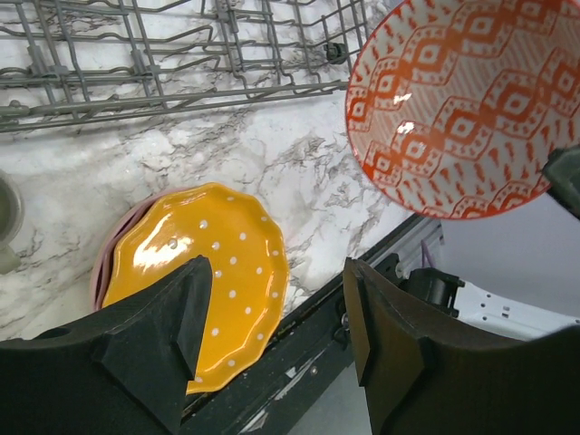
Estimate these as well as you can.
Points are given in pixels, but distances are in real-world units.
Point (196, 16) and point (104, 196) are 8.8 in apart.
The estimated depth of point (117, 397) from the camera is 2.8 in.
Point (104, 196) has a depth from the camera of 12.8 in.
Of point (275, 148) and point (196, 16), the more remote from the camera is point (275, 148).
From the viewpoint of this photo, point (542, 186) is 6.9 in away.
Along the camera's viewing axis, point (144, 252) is 11.7 in out.
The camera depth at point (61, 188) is 11.8 in.
